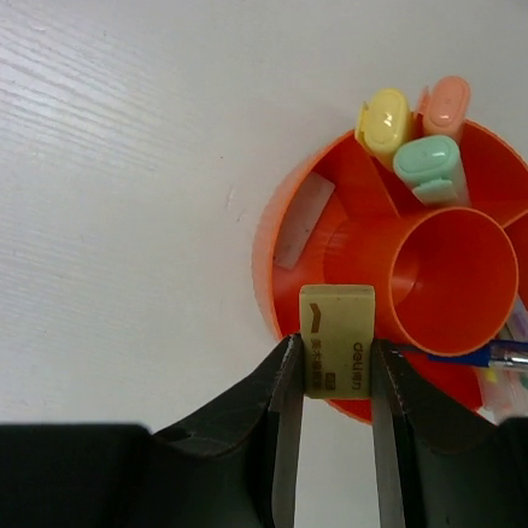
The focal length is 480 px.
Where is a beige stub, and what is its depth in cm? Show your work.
Position in the image: (335, 311)
Opposite edges: (336, 285), (336, 398)
Size in the image = 398 − 285 = 113 px
True size ≈ 3.3 cm
Distance from the camera = focal length × true size ÷ size in the image = 480 × 3.3 ÷ 113 = 14.0 cm
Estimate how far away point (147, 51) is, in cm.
25.7
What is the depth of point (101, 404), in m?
0.271
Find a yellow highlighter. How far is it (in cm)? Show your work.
Position in the image: (386, 124)
Opposite edges: (368, 151), (403, 94)
Size in the image = √((403 − 368)² + (151 − 94)²) = 67 px
True size ≈ 2.3 cm
Distance from the camera = focal length × true size ÷ size in the image = 480 × 2.3 ÷ 67 = 16.5 cm
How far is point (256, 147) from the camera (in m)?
0.280
